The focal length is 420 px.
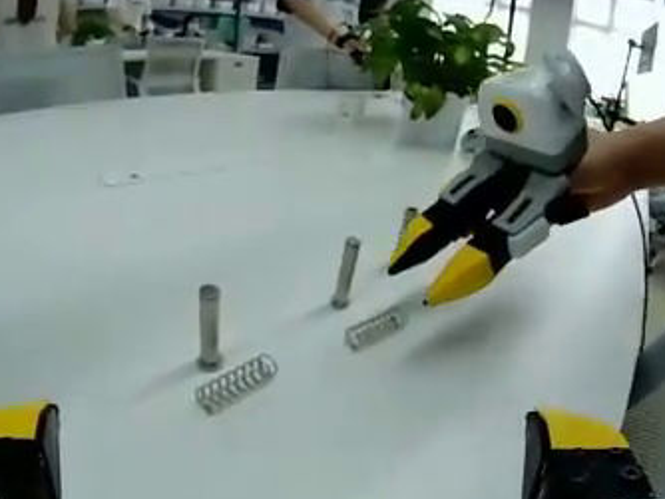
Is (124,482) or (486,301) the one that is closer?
(124,482)

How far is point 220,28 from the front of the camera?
3.653m

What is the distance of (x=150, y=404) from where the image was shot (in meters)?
0.212

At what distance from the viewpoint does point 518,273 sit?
0.416 m

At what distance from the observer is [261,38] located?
4207 mm

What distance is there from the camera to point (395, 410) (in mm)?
240

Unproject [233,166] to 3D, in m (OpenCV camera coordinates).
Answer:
(-0.144, -0.122, 0.594)

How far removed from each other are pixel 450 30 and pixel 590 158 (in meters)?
0.669

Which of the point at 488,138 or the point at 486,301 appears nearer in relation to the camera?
the point at 488,138

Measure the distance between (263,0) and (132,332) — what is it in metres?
4.893

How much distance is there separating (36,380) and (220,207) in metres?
0.293

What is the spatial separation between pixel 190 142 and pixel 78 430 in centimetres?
57.7

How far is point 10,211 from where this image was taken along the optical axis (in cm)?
37.0

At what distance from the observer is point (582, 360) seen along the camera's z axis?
0.966 ft

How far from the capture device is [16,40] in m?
1.423

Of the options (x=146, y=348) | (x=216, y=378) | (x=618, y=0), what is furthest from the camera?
(x=618, y=0)

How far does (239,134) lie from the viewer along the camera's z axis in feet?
2.484

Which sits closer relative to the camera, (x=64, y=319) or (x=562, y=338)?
(x=64, y=319)

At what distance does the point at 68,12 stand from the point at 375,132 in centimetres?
187.7

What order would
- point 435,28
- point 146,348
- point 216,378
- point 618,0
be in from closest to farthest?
point 216,378 → point 146,348 → point 435,28 → point 618,0

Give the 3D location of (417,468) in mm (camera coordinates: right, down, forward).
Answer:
(47, 119, 203)

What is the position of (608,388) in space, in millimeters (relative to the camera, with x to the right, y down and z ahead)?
(216, 113, 265)

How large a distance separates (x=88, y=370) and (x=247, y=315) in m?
0.122
